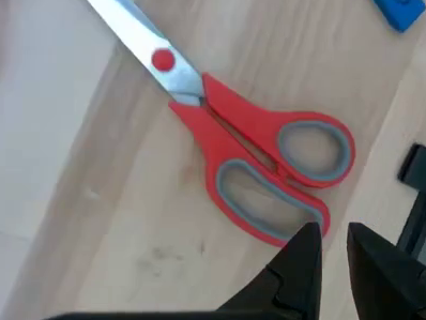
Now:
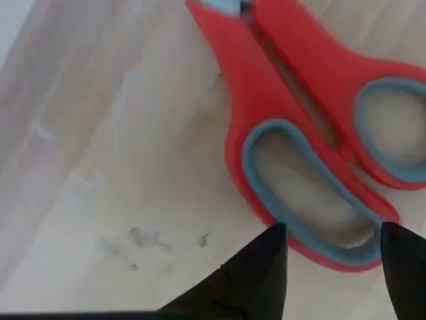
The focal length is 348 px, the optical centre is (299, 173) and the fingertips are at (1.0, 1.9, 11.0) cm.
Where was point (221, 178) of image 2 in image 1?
[205, 204]
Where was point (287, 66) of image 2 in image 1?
[233, 128]
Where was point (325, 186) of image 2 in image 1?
[275, 197]
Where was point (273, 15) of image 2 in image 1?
[218, 103]
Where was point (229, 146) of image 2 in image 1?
[207, 181]
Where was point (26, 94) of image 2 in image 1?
[80, 174]
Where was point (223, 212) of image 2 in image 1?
[210, 226]
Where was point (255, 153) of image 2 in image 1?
[224, 184]
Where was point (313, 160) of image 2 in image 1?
[262, 181]
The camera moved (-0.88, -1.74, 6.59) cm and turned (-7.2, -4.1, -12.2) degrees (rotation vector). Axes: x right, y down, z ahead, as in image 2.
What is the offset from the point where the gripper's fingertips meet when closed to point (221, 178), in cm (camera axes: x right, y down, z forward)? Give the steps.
In image 1: (205, 204)
Lens distortion: small
Corrected for the turn = (205, 204) rotated by (7.2, 4.1, 12.2) degrees = (231, 143)
Disparity in y = 143 - 178 = -35 px
Pixels from centre = 143 - 173 = -30 px
Depth = (focal length * move down - pixels from centre * move ahead) / disparity = (348 * (-1.74) - (-30) * 6.59) / (-35) = (-605.52 - (-197.7)) / (-35) = -407.82 / (-35) = 11.7 cm
Right of the camera = (x - centre x) * depth / focal length = (221 - 299) * 11.7 / 348 = -2.6 cm
Down from the camera = (y - centre y) * depth / focal length = (178 - 173) * 11.7 / 348 = 0.2 cm
From the fingertips = (right, down, depth) - fingertips = (-2.6, 0.2, 11.7) - (1.0, 1.9, 11.0) = (-3.6, -1.7, 0.7) cm
Between the fingers? maybe
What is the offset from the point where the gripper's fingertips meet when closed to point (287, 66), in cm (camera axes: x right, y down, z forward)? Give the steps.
In image 1: (233, 128)
Lens distortion: small
Corrected for the turn = (233, 128) rotated by (7.2, 4.1, 12.2) degrees = (273, 73)
Disparity in x = 273 - 287 = -14 px
Pixels from centre = 273 - 299 = -26 px
Depth = (focal length * move right - pixels from centre * move ahead) / disparity = (348 * (-0.88) - (-26) * 6.59) / (-14) = (-306.24 - (-171.34)) / (-14) = -134.9 / (-14) = 9.6 cm
Right of the camera = (x - centre x) * depth / focal length = (287 - 299) * 9.6 / 348 = -0.3 cm
Down from the camera = (y - centre y) * depth / focal length = (66 - 173) * 9.6 / 348 = -3.0 cm
From the fingertips = (right, down, depth) - fingertips = (-0.3, -3.0, 9.6) - (1.0, 1.9, 11.0) = (-1.3, -4.9, -1.4) cm
Between the fingers? no
